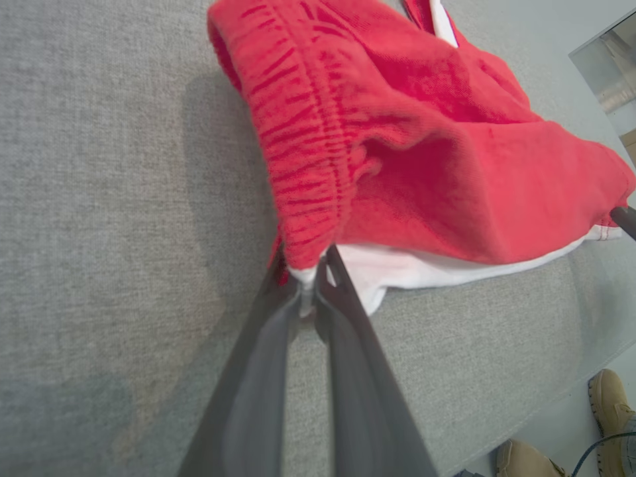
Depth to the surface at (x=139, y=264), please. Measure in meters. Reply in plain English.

The distance between the lens and the surface at (x=139, y=264) is 0.10 m.

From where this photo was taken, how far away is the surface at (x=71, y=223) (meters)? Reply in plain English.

From the lens, the surface at (x=71, y=223) is about 0.09 m away.

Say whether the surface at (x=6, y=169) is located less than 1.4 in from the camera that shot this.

nope

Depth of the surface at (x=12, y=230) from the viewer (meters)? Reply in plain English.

In this image, the depth of the surface at (x=12, y=230) is roughly 0.08 m.

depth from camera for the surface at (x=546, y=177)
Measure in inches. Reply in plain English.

The depth of the surface at (x=546, y=177) is 7 in.

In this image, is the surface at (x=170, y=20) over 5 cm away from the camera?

yep

